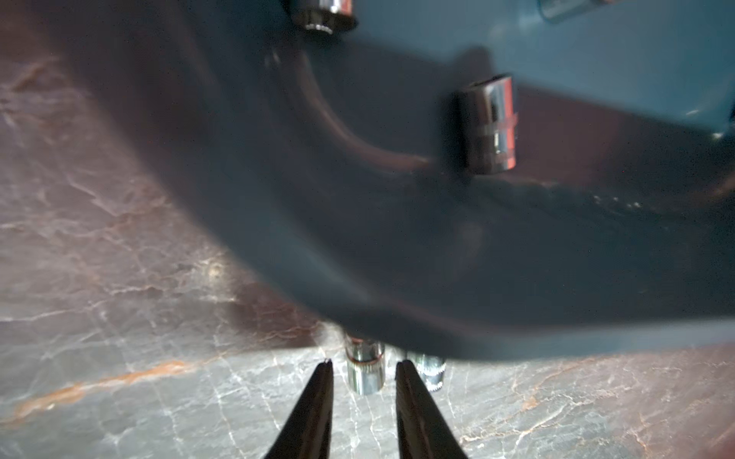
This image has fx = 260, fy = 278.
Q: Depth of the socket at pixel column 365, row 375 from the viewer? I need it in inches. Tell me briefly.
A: That's 3.9 inches.
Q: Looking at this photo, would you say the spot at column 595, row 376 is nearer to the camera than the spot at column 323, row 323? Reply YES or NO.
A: NO
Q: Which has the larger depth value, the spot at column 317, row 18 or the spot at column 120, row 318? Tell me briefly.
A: The spot at column 120, row 318 is farther.
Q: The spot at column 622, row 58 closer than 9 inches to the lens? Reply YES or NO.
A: YES
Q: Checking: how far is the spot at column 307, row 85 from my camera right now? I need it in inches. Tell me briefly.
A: Around 2.8 inches.
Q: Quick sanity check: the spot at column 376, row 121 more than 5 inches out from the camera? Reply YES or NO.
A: NO
